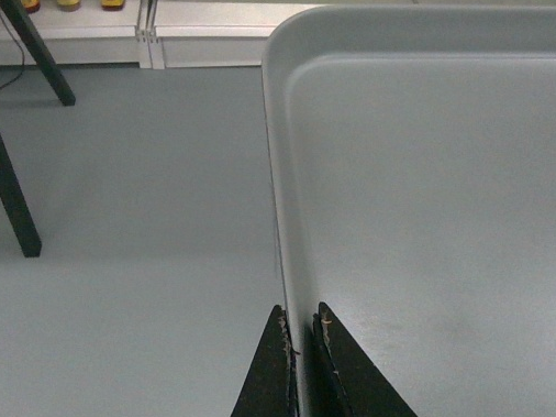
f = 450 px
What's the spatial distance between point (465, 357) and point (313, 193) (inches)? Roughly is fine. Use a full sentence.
The distance separating point (465, 357) and point (313, 193) is roughly 2in.
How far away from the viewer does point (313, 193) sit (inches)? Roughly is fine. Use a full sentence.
The distance from the camera to point (313, 193) is 5in.
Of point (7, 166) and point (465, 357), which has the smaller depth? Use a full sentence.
When point (7, 166) and point (465, 357) are compared by distance to the camera, the closer is point (465, 357).
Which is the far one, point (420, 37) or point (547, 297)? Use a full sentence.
Of the two, point (420, 37) and point (547, 297), the farther is point (420, 37).
